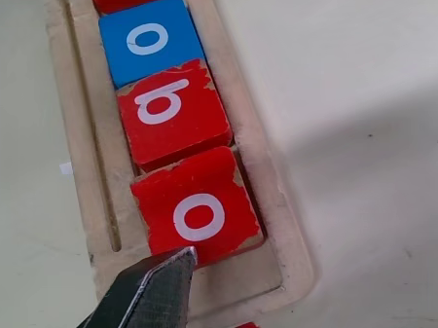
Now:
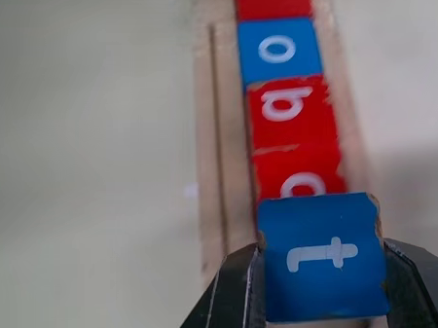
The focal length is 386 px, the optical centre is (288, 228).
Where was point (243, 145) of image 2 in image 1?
[117, 118]
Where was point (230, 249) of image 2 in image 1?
[118, 231]
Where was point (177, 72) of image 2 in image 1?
[36, 55]
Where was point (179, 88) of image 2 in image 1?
[41, 71]
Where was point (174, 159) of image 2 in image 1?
[47, 148]
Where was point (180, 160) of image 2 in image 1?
[53, 148]
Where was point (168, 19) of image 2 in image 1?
out of view
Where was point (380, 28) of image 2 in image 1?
out of view
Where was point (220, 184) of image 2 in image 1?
[98, 164]
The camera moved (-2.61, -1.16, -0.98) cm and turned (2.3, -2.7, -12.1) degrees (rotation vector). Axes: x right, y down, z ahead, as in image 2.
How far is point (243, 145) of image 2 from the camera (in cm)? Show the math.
Match in image 1: (117, 118)
Lens distortion: small
Without the rotation = (117, 118) rotated by (-2.3, 2.7, 12.1) degrees = (164, 106)
Shift in x = 164 - 243 = -79 px
Pixels from centre = 164 - 288 = -124 px
Depth = (focal length * move right - pixels from centre * move ahead) / shift = (386 * (-2.61) - (-124) * (-0.98)) / (-79) = (-1007.46 - 121.52) / (-79) = -1128.98 / (-79) = 14.3 cm
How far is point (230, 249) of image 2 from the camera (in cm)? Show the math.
Match in image 1: (118, 231)
Lens distortion: small
Without the rotation = (118, 231) rotated by (-2.3, 2.7, 12.1) degrees = (141, 213)
Shift in x = 141 - 230 = -89 px
Pixels from centre = 141 - 288 = -147 px
Depth = (focal length * move right - pixels from centre * move ahead) / shift = (386 * (-2.61) - (-147) * (-0.98)) / (-89) = (-1007.46 - 144.06) / (-89) = -1151.52 / (-89) = 12.9 cm
